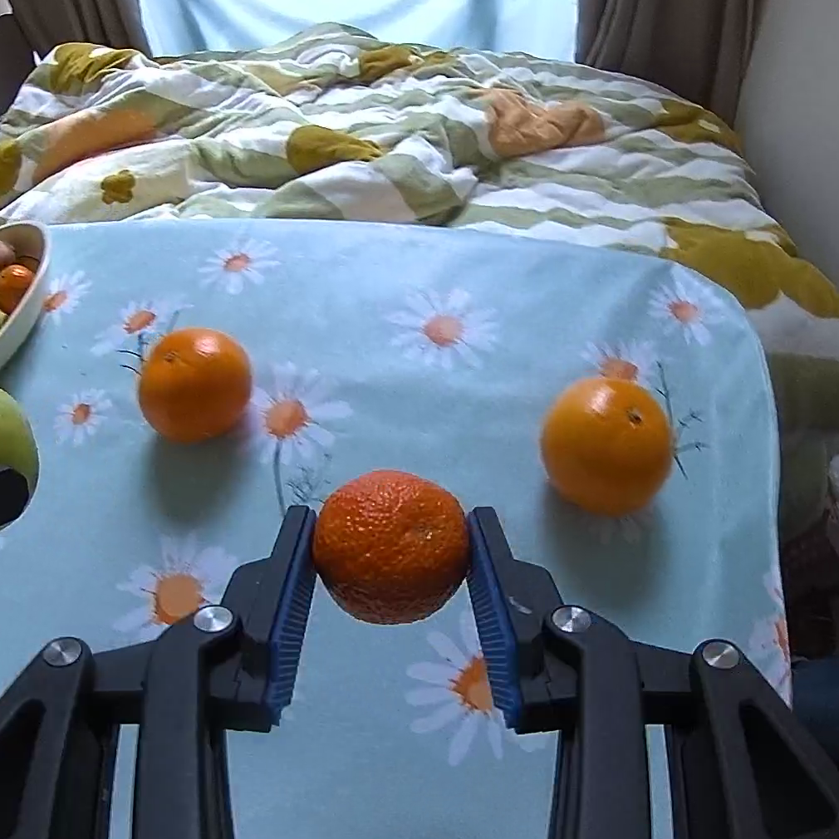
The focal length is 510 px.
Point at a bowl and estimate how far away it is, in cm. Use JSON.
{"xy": [27, 309], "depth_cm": 28.1}
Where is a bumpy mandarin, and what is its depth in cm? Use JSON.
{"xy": [392, 543], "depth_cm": 10.2}
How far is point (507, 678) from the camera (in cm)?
7.3
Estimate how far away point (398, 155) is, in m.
0.603
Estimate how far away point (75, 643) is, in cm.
6.6
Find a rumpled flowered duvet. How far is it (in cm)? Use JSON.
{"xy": [385, 134], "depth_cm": 76.3}
